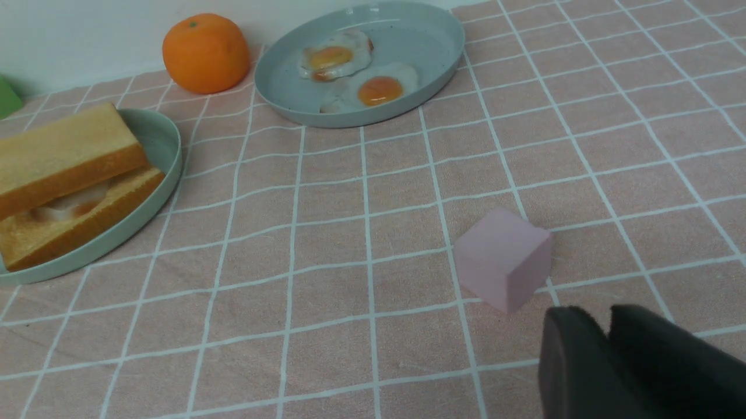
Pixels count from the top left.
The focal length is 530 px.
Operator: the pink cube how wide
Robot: 4.9 cm.
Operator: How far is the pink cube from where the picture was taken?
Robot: 25.2 cm.
